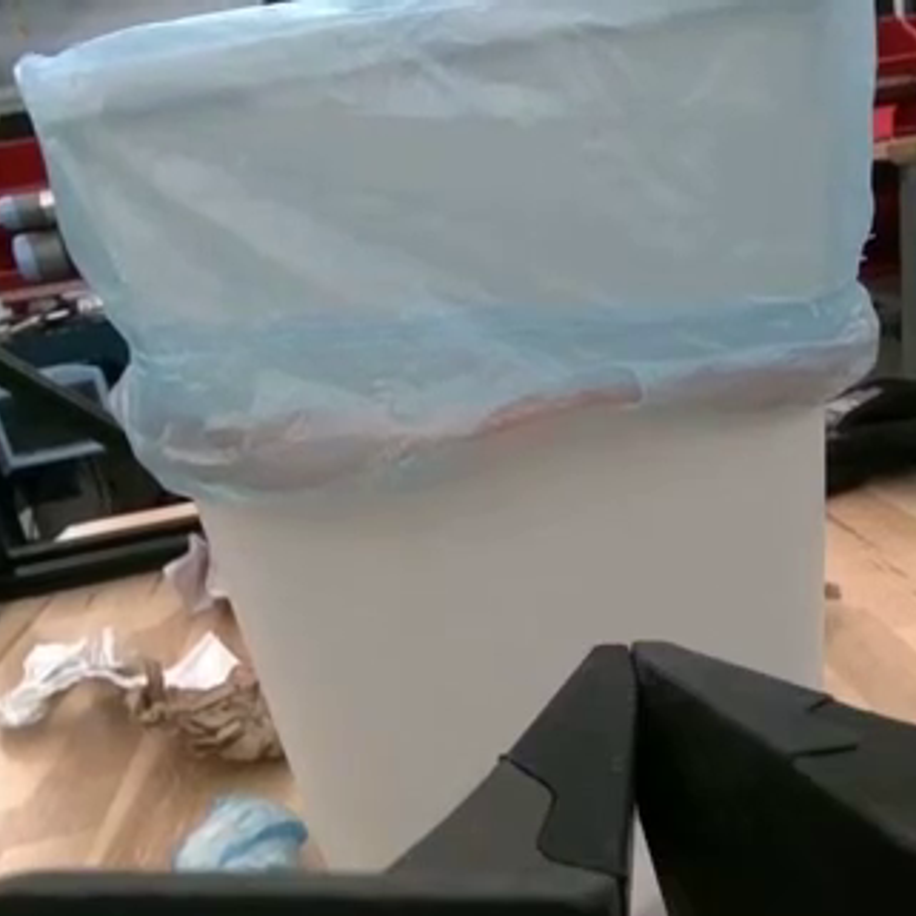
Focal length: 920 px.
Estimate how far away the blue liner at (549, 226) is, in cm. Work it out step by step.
True span ≈ 19.8 cm
Edge pixels: (81, 269), (868, 197)
Span in pixels = √((868 − 81)² + (269 − 197)²) = 790 px
Depth = focal length × true span / span in pixels = 920 × 19.8 / 790 = 23.1 cm
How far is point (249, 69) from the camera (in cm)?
20.6
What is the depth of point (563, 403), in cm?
23.5
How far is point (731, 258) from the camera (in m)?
0.23
